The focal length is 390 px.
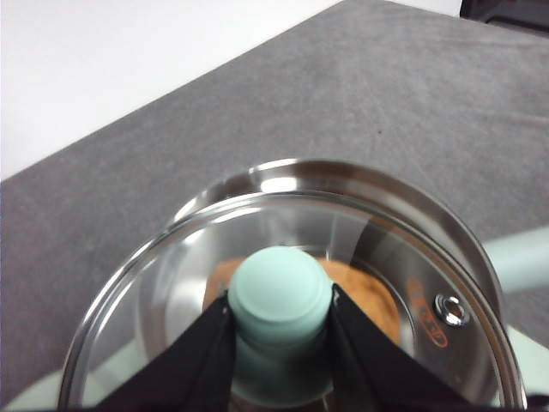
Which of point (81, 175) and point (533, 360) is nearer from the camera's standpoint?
point (533, 360)

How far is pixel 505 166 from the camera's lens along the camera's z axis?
0.42 metres

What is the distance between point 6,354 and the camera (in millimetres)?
305

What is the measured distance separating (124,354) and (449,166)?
1.252 ft

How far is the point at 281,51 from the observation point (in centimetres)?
63.0

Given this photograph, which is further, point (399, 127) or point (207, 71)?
point (207, 71)

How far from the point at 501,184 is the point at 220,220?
33.7cm

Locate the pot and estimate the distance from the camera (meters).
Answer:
(368, 180), 0.208 meters

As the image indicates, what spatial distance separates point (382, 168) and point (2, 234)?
1.315 ft

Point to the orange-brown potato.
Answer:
(373, 300)

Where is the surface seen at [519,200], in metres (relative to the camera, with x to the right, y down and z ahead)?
(0.236, -0.006, 0.387)

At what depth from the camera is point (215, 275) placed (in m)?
0.18

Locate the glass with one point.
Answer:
(171, 292)

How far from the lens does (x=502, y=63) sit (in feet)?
1.86

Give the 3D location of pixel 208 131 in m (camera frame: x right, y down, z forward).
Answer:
(-0.092, -0.094, 0.492)

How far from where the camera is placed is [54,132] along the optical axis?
0.47 m

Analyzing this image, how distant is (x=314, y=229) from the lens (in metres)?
0.19

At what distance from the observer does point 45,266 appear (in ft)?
1.19

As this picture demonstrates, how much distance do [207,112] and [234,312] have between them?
0.45 metres

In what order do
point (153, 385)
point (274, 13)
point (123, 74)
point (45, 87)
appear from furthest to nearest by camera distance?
point (274, 13) > point (123, 74) > point (45, 87) > point (153, 385)
